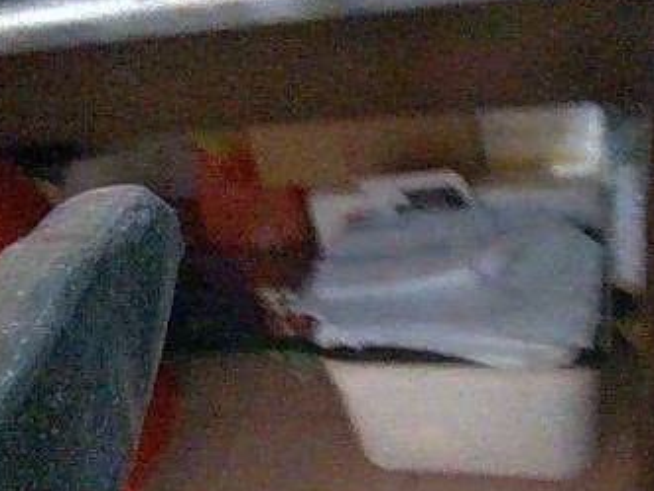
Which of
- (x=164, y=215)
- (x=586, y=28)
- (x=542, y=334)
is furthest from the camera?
(x=542, y=334)

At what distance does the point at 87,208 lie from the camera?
92 millimetres

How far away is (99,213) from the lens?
0.293 feet

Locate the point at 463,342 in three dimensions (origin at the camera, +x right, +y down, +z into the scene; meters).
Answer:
(0.148, 0.104, 0.866)

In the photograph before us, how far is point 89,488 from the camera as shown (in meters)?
0.077

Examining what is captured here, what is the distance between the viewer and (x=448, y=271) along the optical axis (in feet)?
3.035

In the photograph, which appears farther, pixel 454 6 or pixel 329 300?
pixel 329 300

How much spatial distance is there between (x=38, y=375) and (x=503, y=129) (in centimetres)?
99.5

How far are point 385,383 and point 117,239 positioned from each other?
2.903 ft

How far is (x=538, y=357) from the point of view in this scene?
2.761 feet

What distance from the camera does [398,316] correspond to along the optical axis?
0.913 metres

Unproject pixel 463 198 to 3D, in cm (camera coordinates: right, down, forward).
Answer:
(17.2, -6.0, 100.1)

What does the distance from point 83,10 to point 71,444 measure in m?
0.454

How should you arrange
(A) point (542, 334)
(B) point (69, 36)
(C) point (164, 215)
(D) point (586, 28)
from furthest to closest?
(A) point (542, 334) → (B) point (69, 36) → (D) point (586, 28) → (C) point (164, 215)

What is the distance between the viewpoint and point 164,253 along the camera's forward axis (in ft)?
0.318

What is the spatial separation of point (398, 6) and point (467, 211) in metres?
0.620

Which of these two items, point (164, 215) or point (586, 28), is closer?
point (164, 215)

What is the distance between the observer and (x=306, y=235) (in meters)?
1.186

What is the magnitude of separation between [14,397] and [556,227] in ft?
3.078

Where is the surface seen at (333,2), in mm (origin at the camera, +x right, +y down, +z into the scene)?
(4, -130, 427)

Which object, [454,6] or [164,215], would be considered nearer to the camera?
[164,215]

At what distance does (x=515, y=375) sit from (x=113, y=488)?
0.828 meters

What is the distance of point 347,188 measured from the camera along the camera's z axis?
1.072 meters
